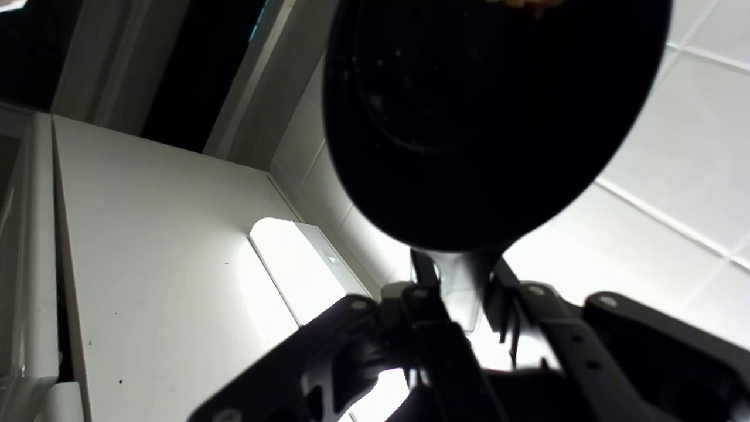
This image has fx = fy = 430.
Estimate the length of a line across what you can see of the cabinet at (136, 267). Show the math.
Actual size ≈ 17.3 cm
Edge pixels: (69, 273), (258, 258)
Size in the image = √((258 - 69)² + (273 - 258)²) = 190 px
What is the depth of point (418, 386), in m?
0.09
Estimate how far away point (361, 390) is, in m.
0.12
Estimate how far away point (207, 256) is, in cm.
40.8
